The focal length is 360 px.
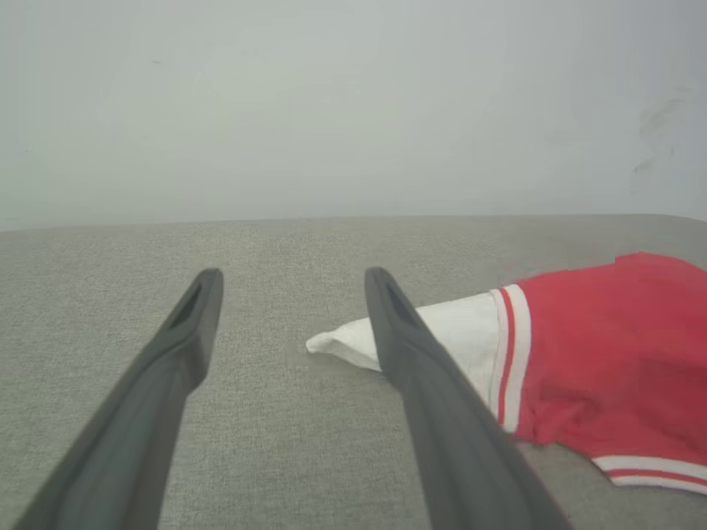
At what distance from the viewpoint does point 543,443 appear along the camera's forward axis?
0.219 metres

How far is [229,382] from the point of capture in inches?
8.74

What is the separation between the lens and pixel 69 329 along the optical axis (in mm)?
239

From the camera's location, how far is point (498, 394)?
22.5cm

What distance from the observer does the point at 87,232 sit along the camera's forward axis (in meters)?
0.370

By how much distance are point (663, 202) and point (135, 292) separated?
3.192 ft

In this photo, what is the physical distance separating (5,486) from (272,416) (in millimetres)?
140

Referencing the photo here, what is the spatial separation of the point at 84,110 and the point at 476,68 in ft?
1.876

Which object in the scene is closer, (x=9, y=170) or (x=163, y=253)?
(x=163, y=253)

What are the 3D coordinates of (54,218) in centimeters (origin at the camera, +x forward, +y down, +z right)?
(50.8, -7.3, -47.6)

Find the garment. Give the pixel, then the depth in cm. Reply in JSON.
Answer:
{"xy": [632, 346], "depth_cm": 20.9}

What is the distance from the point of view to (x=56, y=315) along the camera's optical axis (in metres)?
0.249

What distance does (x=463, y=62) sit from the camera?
54.1cm

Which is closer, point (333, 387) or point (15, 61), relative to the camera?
point (333, 387)

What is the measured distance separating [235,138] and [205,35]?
5.43 inches

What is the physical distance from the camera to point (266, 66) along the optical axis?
475mm

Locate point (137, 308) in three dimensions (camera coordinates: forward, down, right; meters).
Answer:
(0.266, 0.035, -0.172)

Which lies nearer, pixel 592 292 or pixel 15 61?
pixel 592 292
